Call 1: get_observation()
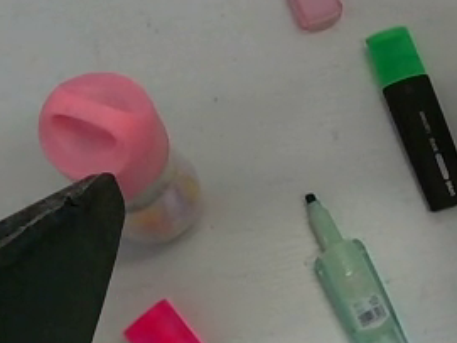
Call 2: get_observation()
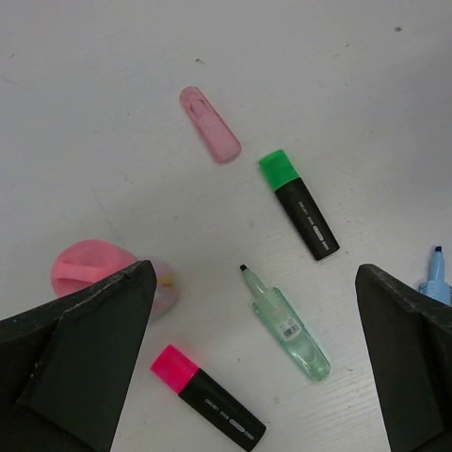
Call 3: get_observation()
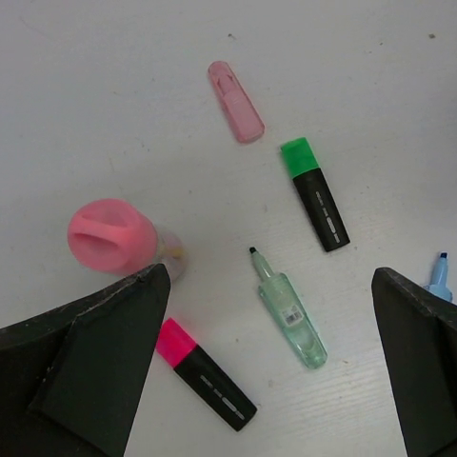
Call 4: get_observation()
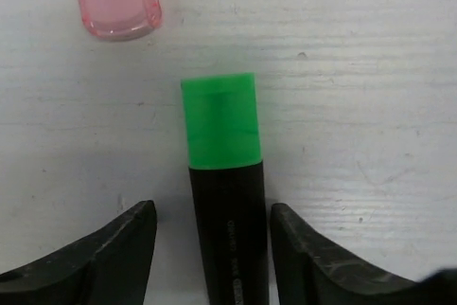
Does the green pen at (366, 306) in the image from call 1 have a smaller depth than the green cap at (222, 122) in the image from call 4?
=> No
